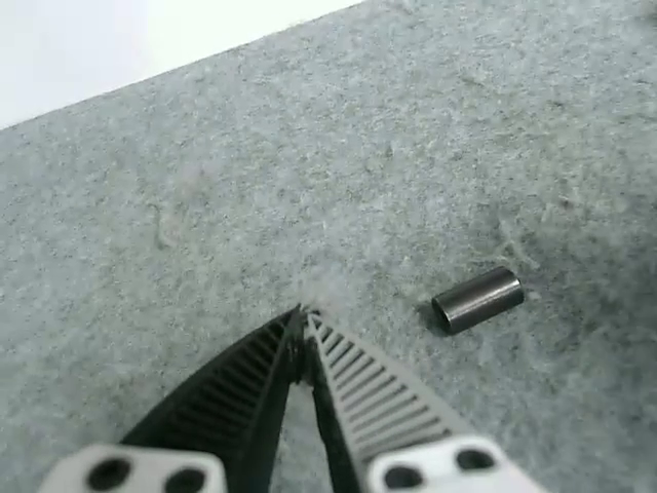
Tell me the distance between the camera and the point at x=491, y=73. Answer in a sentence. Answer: That's 0.294 meters.
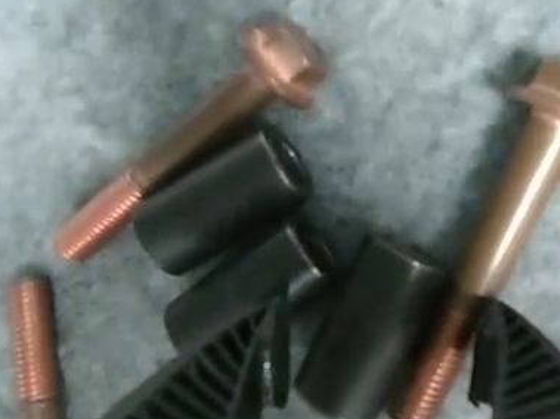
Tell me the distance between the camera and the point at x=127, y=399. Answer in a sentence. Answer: That's 0.101 meters.
